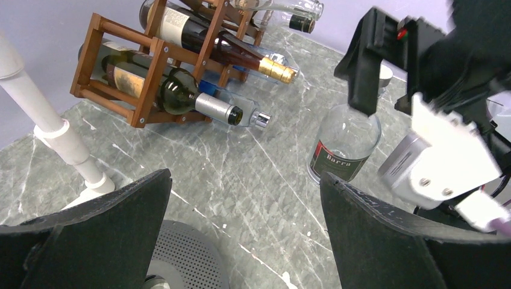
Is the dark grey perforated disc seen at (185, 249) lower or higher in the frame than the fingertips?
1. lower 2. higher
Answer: 1
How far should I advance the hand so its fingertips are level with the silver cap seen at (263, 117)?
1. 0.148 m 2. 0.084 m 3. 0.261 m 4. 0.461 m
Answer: 3
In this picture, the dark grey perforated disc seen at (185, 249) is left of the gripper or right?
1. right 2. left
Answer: 2
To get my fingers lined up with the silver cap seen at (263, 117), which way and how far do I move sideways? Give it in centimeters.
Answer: right: 2.0 cm
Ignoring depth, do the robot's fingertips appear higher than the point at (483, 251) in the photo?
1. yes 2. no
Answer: 1
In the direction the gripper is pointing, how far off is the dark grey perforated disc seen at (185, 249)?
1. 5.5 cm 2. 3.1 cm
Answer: 2
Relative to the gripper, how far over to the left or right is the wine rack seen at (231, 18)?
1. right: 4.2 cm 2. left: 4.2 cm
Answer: 2
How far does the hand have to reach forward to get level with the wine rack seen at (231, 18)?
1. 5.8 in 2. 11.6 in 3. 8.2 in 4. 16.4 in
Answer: 4
